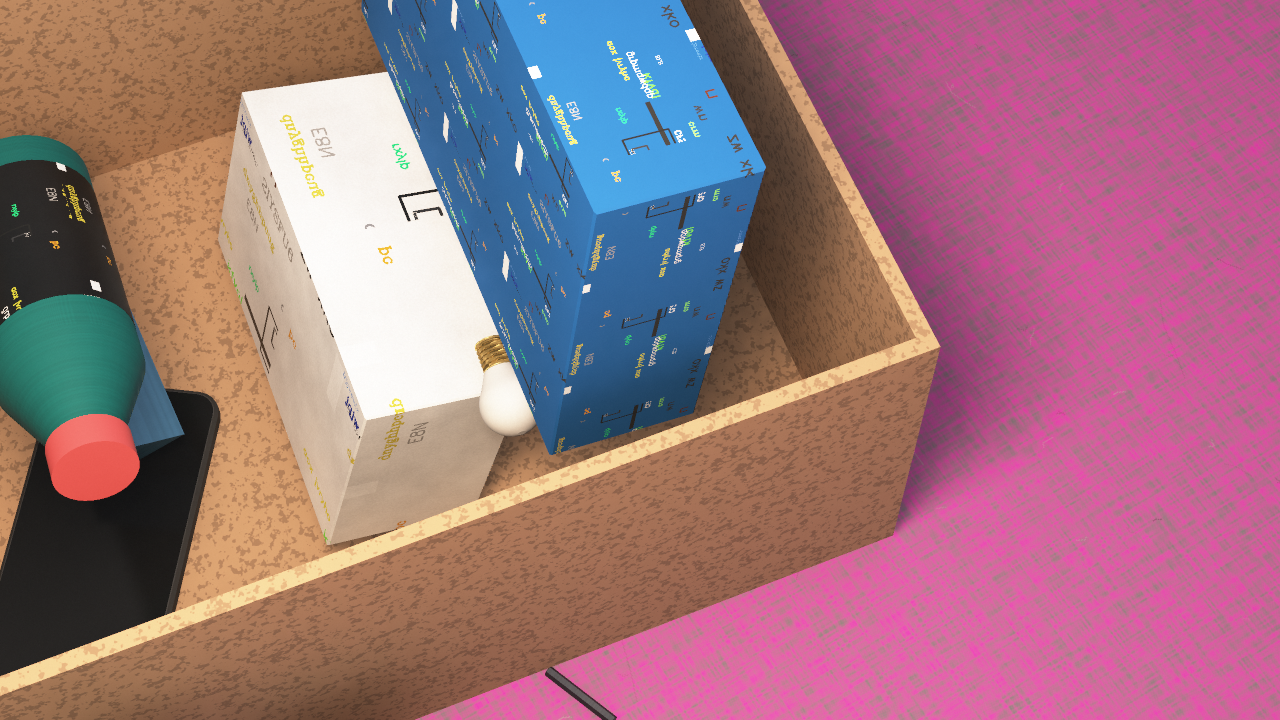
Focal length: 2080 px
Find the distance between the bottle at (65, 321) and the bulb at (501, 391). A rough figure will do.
Around 6 inches.
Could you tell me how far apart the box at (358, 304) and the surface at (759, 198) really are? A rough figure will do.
Around 7 inches.
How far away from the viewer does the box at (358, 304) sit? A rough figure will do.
Around 31 inches.
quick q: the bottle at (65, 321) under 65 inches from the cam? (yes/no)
Yes.
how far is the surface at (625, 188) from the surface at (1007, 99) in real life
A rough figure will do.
Around 15 inches.
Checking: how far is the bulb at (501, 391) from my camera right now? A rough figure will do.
Around 30 inches.
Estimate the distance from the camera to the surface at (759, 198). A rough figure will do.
Around 34 inches.
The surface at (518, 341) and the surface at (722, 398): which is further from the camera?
The surface at (722, 398).
